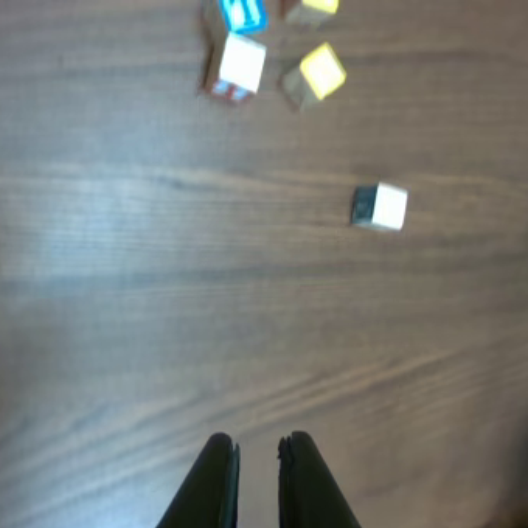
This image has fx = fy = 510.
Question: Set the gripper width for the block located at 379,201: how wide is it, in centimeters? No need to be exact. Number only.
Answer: 4

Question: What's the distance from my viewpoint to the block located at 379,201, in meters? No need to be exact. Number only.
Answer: 0.40

